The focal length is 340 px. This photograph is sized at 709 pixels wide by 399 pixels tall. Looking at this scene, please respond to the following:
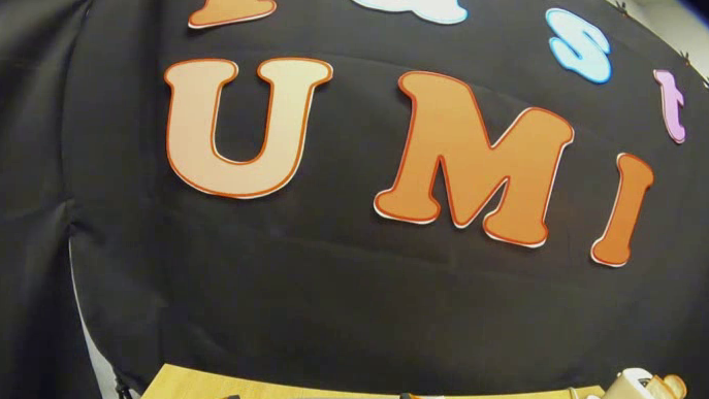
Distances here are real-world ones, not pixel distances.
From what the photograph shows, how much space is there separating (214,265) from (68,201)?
0.403 m

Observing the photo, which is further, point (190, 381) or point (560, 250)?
point (560, 250)

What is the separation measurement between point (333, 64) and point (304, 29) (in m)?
0.101

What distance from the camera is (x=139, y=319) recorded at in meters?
0.626

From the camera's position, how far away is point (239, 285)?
0.600m

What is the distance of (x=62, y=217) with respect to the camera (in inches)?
20.78

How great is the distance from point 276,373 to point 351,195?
484 mm

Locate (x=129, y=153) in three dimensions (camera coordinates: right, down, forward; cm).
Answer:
(-45.3, -13.7, 56.7)

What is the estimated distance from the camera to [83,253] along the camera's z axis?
566 millimetres

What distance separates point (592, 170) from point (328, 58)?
22.57 inches

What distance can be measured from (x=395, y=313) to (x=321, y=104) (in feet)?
1.508

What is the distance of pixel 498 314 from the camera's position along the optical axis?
23.83 inches

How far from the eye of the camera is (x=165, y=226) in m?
0.597

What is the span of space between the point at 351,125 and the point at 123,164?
0.469m

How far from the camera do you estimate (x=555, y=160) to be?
1.847 feet

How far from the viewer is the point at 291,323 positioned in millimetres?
607

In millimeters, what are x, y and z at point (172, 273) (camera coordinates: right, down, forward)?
(-384, 164, 606)

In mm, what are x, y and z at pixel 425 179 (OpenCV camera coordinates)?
(122, -41, 563)

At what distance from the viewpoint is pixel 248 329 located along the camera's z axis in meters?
0.614
